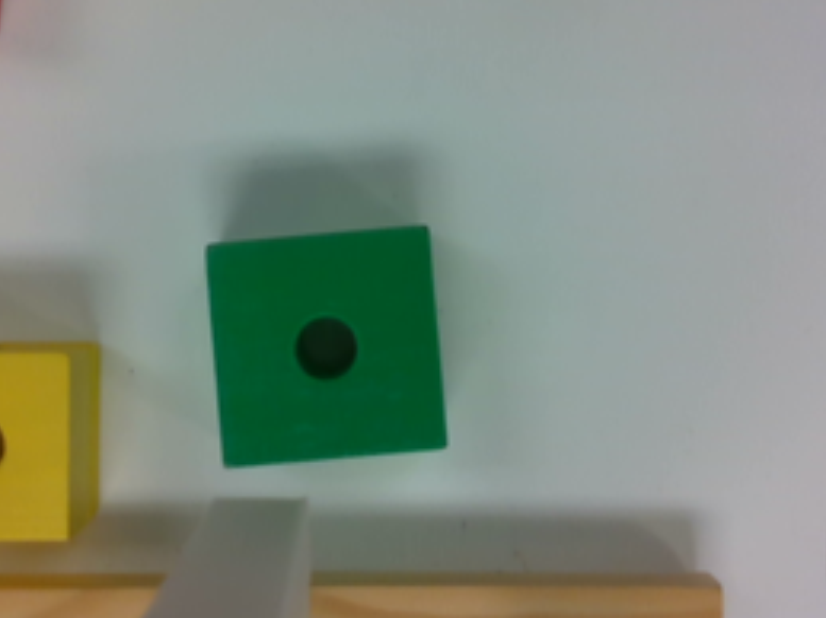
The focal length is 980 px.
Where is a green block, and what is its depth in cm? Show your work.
Position in the image: (323, 320)
Endpoints: (316, 238), (336, 457)
Apparent size = sqrt((336 - 316)^2 + (457 - 238)^2) = 220 px
True size ≈ 5.5 cm
Depth = focal length * true size / apparent size = 980 * 5.5 / 220 = 24.5 cm
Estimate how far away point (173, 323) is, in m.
0.27
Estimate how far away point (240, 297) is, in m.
0.24
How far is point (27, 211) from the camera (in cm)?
27.2
